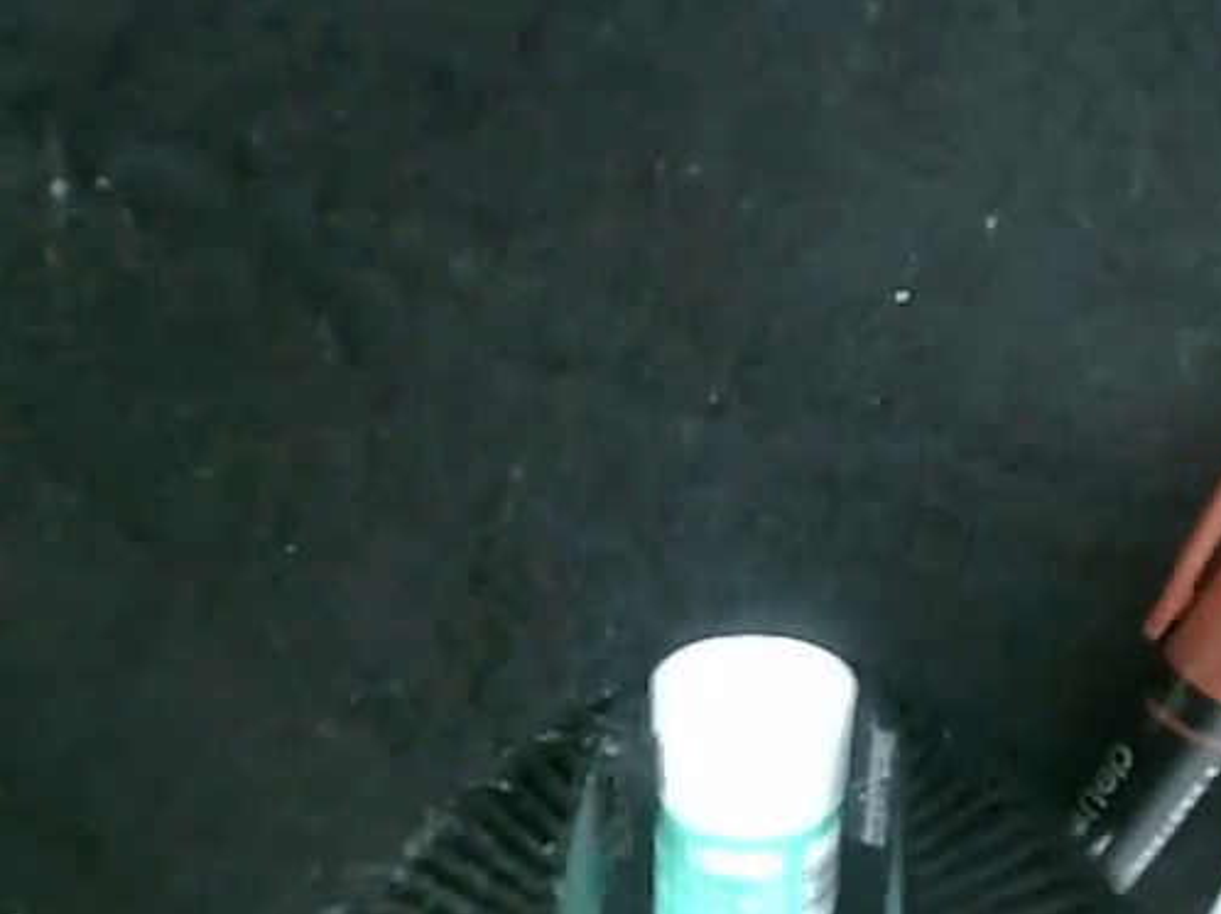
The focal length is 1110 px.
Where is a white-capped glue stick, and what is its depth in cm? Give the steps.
Position in the image: (751, 709)
Edge pixels: (655, 901), (834, 901)
Span in pixels = 834 − 655 = 179 px
Physical span ≈ 2.0 cm
Depth = focal length × physical span / span in pixels = 1110 × 2.0 / 179 = 12.4 cm
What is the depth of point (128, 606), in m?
0.119
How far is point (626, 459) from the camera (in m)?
0.110
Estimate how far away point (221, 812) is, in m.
0.131
